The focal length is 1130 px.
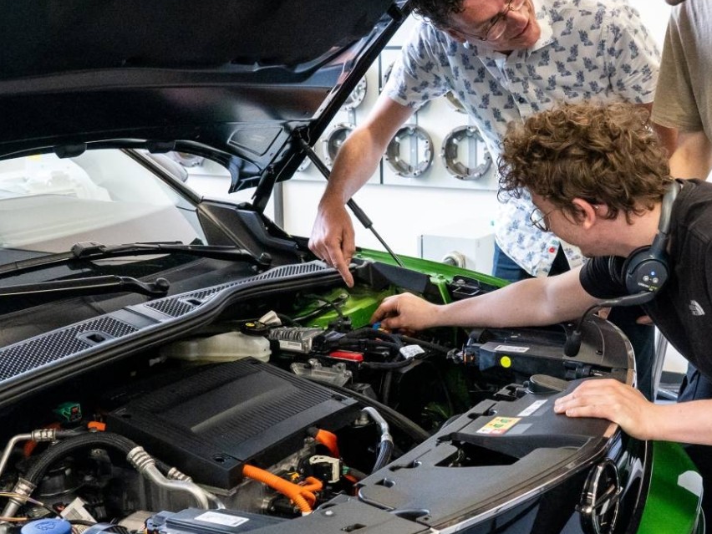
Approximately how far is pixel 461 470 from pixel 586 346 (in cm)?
61

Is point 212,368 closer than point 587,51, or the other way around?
point 212,368

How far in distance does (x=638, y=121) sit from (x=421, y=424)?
91 centimetres

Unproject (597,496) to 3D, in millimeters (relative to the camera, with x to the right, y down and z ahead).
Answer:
(358, 339, 1662)

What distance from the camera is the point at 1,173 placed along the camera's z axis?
8.59 ft

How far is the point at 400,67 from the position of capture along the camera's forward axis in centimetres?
290

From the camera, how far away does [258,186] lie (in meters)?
2.96

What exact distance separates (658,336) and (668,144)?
1.01m

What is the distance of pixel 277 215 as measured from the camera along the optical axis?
239 inches

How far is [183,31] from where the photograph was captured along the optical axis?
221 centimetres

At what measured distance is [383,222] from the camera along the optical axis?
5709 mm

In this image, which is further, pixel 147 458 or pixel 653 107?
pixel 653 107

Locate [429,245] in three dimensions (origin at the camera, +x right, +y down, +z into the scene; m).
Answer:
(0.31, -0.09, 4.77)

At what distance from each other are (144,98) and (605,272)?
104 cm

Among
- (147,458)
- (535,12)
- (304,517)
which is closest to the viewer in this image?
(304,517)

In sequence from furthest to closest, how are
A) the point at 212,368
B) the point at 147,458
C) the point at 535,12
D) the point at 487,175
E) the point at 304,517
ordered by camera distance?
the point at 487,175 > the point at 535,12 > the point at 212,368 > the point at 147,458 > the point at 304,517

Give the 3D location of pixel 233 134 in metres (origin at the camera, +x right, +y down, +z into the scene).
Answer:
(-0.29, -0.32, 2.74)

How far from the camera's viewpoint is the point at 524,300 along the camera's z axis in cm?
226

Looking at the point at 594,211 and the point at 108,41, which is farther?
the point at 108,41

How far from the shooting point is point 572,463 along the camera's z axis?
1.62 meters

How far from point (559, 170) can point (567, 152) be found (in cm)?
3

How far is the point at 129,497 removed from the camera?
1.87 metres

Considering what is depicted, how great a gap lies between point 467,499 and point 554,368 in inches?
24.8
